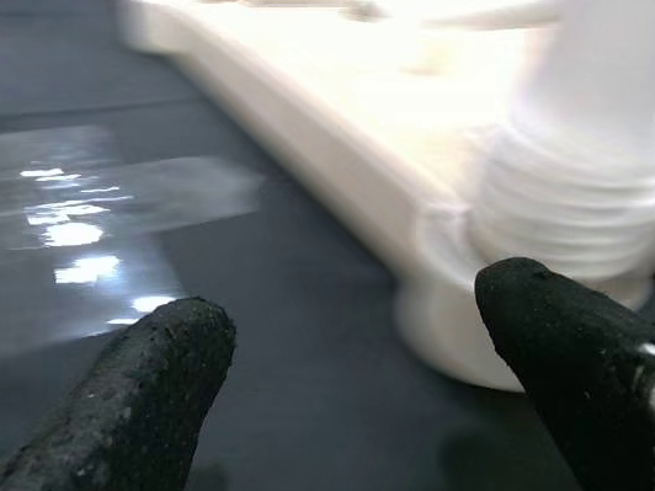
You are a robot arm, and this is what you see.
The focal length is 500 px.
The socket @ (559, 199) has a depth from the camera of 125 millimetres.
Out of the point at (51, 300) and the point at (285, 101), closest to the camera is the point at (51, 300).
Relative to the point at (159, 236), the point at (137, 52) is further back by 168 millimetres.
